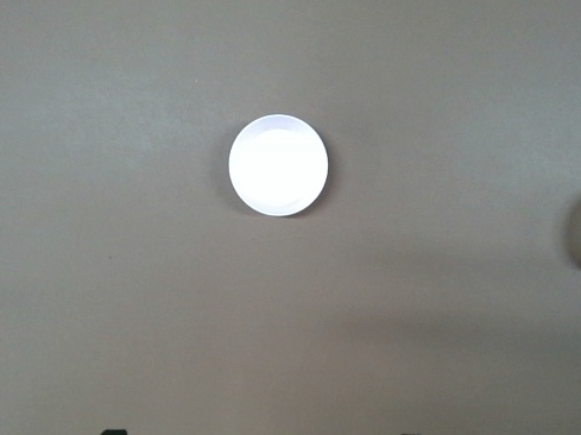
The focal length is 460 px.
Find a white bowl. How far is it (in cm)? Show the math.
Pixel: (278, 156)
Edges: (278, 114), (278, 215)
Size in pixels = 215 - 114 = 101 px
Actual size ≈ 12.2 cm
Depth = focal length * actual size / size in pixels = 460 * 12.2 / 101 = 55.6 cm
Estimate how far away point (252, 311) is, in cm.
63.7
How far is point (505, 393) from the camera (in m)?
0.653
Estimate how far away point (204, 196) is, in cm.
60.7
